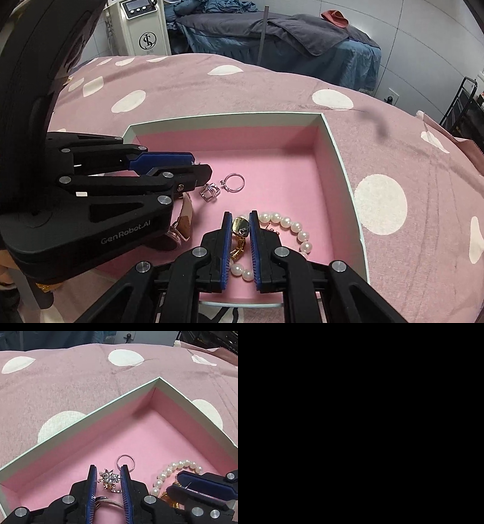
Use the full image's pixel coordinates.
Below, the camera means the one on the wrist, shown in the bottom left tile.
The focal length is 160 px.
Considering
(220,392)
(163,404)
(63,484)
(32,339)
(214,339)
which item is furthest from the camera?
(214,339)

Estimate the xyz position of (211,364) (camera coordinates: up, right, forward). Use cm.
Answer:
(15.5, 23.1, 31.6)

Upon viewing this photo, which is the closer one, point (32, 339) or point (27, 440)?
point (27, 440)

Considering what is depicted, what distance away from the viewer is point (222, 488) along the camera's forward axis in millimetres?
96

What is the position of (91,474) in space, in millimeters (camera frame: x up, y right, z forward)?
(-34, -20, 108)

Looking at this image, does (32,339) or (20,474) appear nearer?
(20,474)

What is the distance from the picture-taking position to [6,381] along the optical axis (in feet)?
0.628

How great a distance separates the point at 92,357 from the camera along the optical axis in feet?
0.882

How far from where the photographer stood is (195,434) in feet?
0.570

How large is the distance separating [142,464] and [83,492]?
0.289 feet

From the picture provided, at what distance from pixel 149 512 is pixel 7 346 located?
90.4cm

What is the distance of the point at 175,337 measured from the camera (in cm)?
106.5

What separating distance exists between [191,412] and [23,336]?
2.363 ft

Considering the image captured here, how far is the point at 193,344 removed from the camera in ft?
2.210

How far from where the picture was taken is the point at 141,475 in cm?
15.4

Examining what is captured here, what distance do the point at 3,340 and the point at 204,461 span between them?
923 mm

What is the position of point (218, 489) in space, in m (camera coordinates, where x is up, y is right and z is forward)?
(-0.048, 0.079, 0.099)

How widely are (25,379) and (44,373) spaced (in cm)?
3.3

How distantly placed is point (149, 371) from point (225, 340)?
0.671 meters

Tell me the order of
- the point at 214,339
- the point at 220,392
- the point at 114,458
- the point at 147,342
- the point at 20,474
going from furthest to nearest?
the point at 147,342 > the point at 214,339 > the point at 220,392 > the point at 114,458 > the point at 20,474

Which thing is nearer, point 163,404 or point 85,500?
point 85,500

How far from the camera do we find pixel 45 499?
123 mm

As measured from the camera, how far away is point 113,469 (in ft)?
0.503
